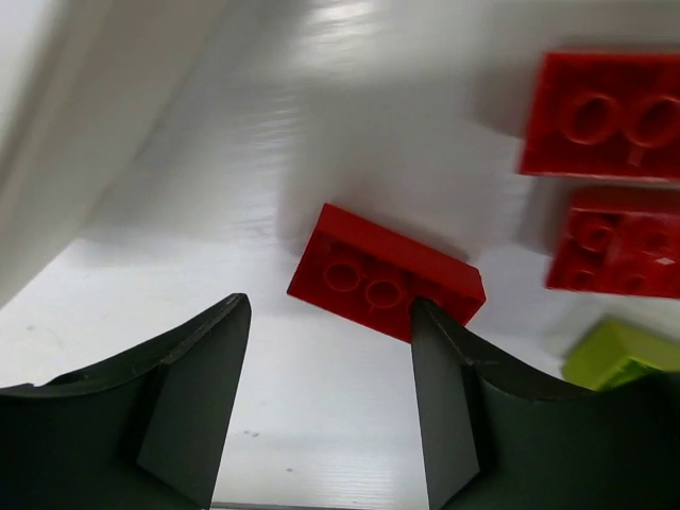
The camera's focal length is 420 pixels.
<question>What depth does the camera see the tilted red brick located at column 385, row 286 at? Report lengths in m.</question>
<answer>about 0.152 meters</answer>
<question>Please verify whether the lens is less than 0.26 meters from the spot at column 517, row 35.</question>
<answer>yep</answer>
<question>How far is the spot at column 423, row 62 from where the picture was taken? Report lengths in m.</question>
<answer>about 0.125 meters</answer>
<question>Quick one: depth of the spot at column 534, row 411? Report lengths in m.</question>
<answer>about 0.046 meters</answer>
<question>What depth does the camera see the spot at column 53, row 334 at? Report lengths in m.</question>
<answer>about 0.218 meters</answer>
<question>Depth of the spot at column 485, row 417 from the viewer? Report lengths in m.</question>
<answer>about 0.063 meters</answer>
<question>Which of the spot at column 237, row 274 and the spot at column 513, row 70 is at the greater distance from the camera?</question>
<answer>the spot at column 237, row 274</answer>
<question>The tilted red brick located at column 385, row 286 and the spot at column 485, row 417: distance? Report lengths in m.</question>
<answer>about 0.089 meters</answer>
